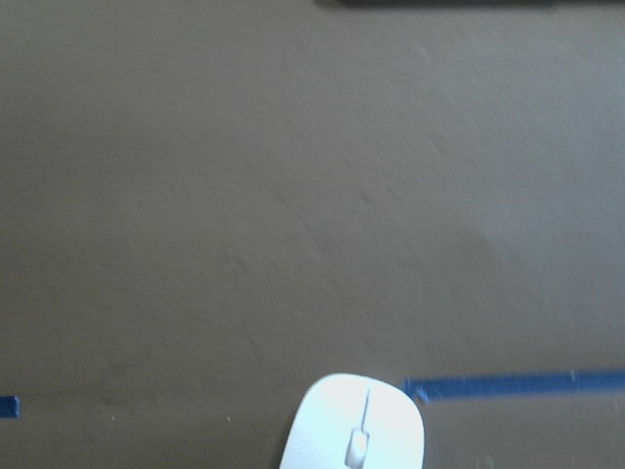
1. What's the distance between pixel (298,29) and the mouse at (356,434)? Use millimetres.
197 mm
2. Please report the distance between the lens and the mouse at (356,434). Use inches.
8.5 in
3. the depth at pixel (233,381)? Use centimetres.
22.7 cm
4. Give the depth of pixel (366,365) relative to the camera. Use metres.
0.228 m
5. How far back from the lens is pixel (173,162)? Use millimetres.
239 mm
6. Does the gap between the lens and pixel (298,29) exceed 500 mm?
no
